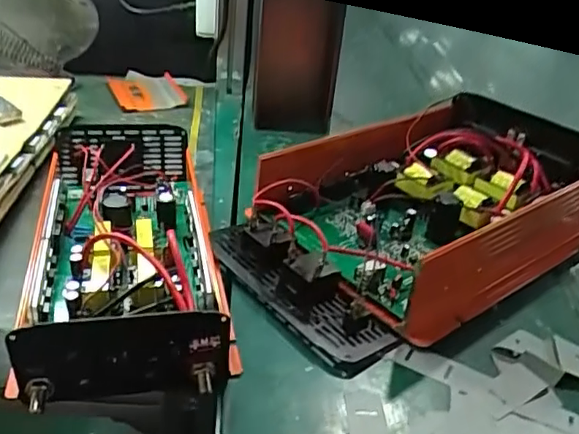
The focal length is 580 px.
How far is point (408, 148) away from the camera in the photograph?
0.61 m

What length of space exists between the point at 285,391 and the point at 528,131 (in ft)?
1.34

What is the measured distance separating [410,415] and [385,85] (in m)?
0.98

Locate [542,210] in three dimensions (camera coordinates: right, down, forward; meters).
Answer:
(0.219, -0.005, 0.517)

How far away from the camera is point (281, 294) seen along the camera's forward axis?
464 millimetres

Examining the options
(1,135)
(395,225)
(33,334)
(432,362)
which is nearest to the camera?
(33,334)

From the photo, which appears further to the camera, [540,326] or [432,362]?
[540,326]

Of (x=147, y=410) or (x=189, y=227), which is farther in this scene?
(x=189, y=227)

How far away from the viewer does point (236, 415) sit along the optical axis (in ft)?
1.23

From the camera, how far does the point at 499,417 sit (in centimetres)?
39.1

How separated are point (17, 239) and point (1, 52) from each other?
0.34 metres

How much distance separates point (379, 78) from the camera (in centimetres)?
122.1

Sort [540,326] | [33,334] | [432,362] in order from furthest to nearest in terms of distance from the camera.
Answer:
1. [540,326]
2. [432,362]
3. [33,334]

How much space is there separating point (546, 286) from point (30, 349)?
0.42 meters

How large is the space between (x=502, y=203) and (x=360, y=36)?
56.5 centimetres

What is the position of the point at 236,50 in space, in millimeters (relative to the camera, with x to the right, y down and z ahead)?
(-77, -241, 841)

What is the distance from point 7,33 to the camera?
695mm

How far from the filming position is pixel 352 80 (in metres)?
1.13

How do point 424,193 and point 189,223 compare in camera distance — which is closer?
point 189,223

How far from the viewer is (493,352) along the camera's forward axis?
445 millimetres

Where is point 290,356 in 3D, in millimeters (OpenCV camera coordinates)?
(1, 101, 420)

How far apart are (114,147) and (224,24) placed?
12.72 inches

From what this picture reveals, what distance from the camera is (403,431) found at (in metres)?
0.37
